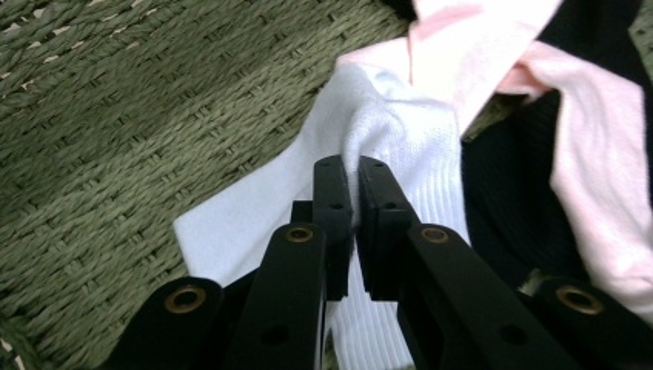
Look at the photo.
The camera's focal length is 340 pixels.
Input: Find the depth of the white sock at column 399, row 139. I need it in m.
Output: 0.113m.
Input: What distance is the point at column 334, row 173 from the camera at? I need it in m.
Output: 0.101m.
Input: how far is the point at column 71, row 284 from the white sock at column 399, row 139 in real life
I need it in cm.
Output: 14.3cm.
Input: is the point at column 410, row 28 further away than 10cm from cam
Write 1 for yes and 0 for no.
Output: 1
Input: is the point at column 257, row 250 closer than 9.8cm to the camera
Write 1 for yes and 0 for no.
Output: 0
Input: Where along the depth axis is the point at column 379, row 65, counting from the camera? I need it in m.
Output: 0.157m.
